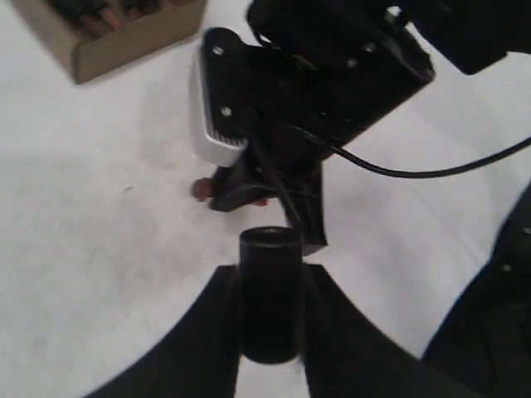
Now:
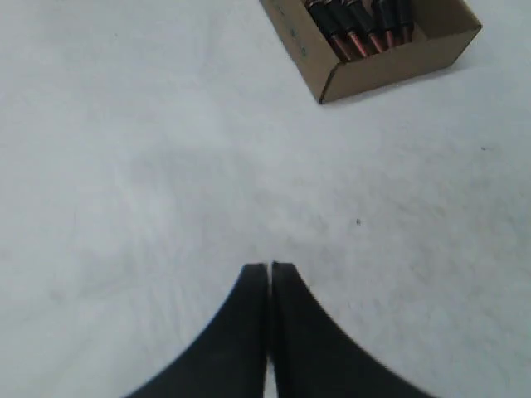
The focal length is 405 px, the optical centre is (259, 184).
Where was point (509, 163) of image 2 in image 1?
hidden
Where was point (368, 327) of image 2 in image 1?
[178, 245]
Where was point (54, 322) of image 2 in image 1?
out of view
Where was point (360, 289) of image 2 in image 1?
[166, 217]
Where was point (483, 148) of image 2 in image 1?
hidden
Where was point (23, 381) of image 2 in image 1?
out of view
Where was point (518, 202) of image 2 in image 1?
hidden
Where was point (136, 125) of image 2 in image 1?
out of view
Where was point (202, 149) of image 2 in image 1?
out of view
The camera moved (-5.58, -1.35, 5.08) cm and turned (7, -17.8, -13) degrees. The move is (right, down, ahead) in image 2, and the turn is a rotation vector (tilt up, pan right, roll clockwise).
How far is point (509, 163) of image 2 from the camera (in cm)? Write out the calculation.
In image 1: hidden, so can't triangulate
Depth ≈ 38.2 cm
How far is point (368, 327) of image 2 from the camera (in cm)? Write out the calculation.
In image 1: (178, 245)
Lens distortion: small
With the camera's turn undone = (178, 245) rotated by (-7, 17.8, 13) degrees = (286, 289)
Parallax in x = 286 − 368 = -82 px
Pixels from centre = 286 − 259 = 27 px
Depth = (focal length × move right − pixels from centre × move ahead) / parallax = (405 × (-5.58) − 27 × 5.08) / (-82) = (-2259.9 − 137.16) / (-82) = -2397.06 / (-82) = 29.2 cm
